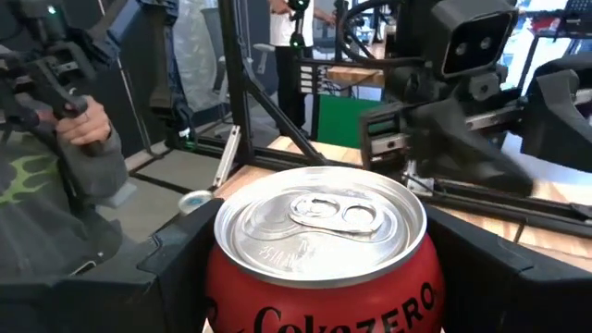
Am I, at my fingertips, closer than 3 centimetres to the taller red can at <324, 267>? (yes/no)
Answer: no
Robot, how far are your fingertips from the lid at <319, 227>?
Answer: 32 millimetres
